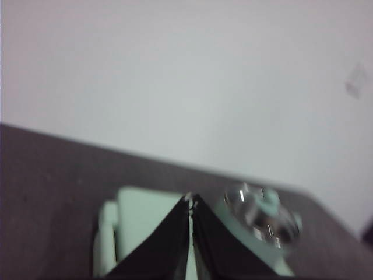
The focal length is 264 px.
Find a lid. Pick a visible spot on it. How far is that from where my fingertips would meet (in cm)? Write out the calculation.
Where the fingertips would meet: pixel (193, 203), depth ≈ 12.3 cm
Lid: pixel (262, 216), depth ≈ 49.9 cm
Ahead = object depth − fingertip depth = 49.9 − 12.3 = 37.6 cm
Right of the fingertips ≈ 13.4 cm
Down from the fingertips ≈ 11.4 cm
Distance = √(ahead² + right² + down²) = √(37.6² + 13.4² + 11.4²) = 41.5 cm
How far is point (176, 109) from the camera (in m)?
0.80
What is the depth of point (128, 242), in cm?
38.2
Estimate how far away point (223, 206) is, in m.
0.49
